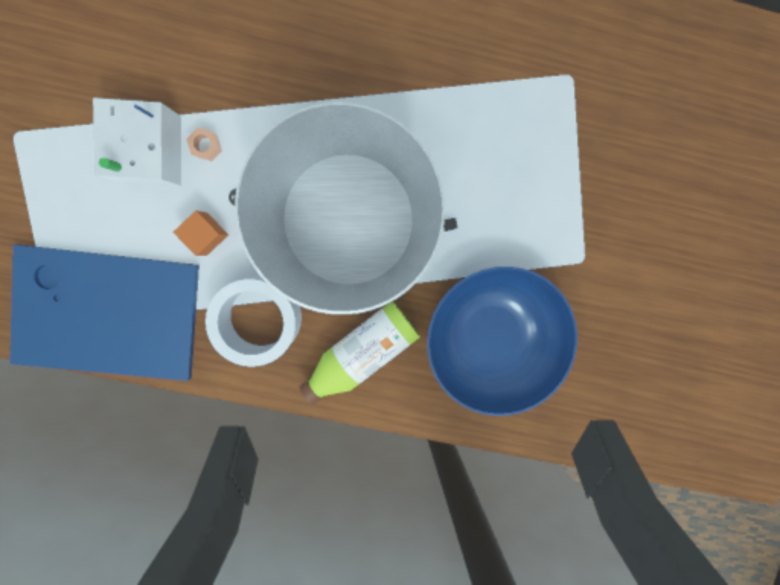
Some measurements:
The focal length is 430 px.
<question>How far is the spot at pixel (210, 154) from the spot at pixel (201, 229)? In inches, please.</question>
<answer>3.5 inches.</answer>
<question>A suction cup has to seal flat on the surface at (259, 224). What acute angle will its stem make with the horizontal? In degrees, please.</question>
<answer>4°.</answer>
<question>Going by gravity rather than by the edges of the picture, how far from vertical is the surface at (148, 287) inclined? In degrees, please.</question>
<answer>90°.</answer>
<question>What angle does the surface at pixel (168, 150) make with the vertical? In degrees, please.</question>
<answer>1°.</answer>
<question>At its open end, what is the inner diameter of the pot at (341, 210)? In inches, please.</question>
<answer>7.1 inches.</answer>
